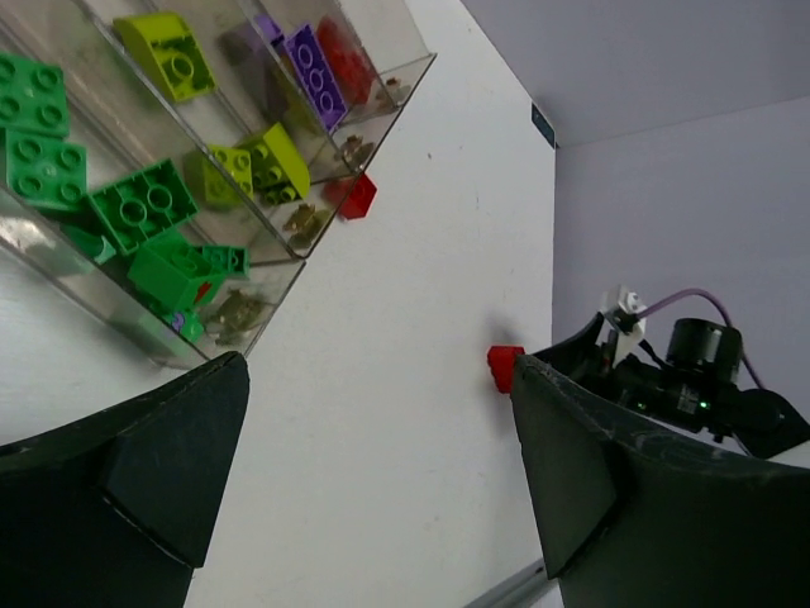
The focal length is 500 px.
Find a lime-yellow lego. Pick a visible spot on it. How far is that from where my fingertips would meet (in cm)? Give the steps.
Where the fingertips would meet: pixel (377, 364), depth: about 14.9 cm
Lime-yellow lego: pixel (280, 170), depth: about 32.0 cm
Forward = object depth - fingertip depth = 32.0 - 14.9 = 17.1 cm
Right of the fingertips: about -6.9 cm
Down from the fingertips: about -10.6 cm
Straight-line distance = sqrt(forward^2 + right^2 + down^2) = sqrt(17.1^2 + (-6.9)^2 + (-10.6)^2) = 21.3 cm
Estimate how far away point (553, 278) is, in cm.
87.9
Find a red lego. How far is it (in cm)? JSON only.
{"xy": [501, 357], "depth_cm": 61.2}
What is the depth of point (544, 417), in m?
0.12
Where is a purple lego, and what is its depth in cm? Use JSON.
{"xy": [305, 53], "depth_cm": 32.2}
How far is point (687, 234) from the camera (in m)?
0.77
